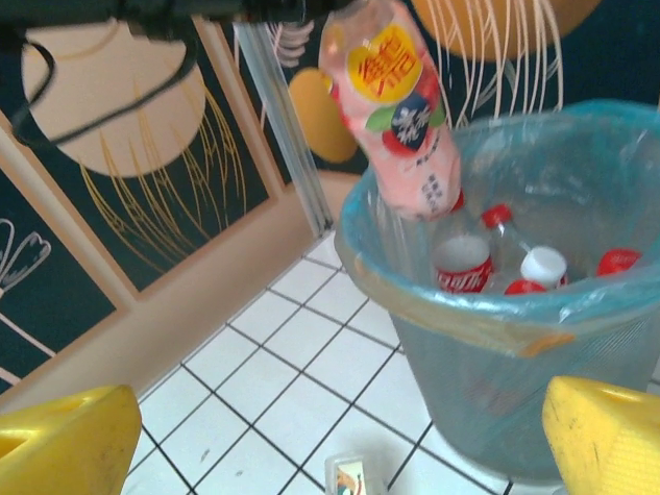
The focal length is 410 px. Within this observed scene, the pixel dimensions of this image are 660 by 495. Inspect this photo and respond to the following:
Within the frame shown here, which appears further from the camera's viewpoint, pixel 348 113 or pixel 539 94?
pixel 539 94

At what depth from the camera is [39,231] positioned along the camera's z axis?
57.4 cm

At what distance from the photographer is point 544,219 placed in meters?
0.44

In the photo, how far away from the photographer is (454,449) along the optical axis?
43.9 centimetres

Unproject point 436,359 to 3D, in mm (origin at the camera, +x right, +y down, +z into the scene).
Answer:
(85, 89, 326)

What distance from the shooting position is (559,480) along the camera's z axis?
15.02 inches

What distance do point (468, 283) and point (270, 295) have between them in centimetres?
42.2

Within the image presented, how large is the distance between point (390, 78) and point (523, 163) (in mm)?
245

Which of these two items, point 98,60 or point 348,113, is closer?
point 348,113

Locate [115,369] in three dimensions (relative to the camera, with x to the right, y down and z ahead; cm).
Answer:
(-36.4, 20.7, 68.9)

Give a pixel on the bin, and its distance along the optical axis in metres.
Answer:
(517, 330), 0.229 metres

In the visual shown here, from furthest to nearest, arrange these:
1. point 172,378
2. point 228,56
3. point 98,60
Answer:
point 228,56
point 172,378
point 98,60

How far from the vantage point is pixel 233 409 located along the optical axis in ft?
1.91

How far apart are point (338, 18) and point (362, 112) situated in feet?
0.17

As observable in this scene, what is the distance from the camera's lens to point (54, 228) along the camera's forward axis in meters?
0.59

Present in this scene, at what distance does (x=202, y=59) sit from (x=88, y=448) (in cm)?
72.3

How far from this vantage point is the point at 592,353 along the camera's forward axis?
256mm

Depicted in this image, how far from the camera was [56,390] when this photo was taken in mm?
632
